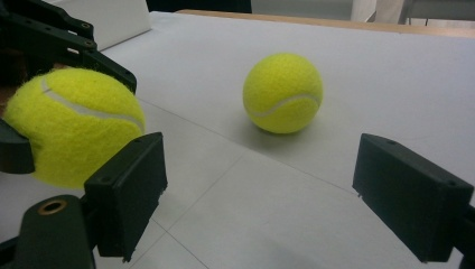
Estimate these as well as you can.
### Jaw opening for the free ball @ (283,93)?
2.5 inches.

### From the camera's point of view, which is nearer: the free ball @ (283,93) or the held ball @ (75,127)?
The held ball.

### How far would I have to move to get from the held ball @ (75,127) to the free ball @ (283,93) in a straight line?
5.1 inches.

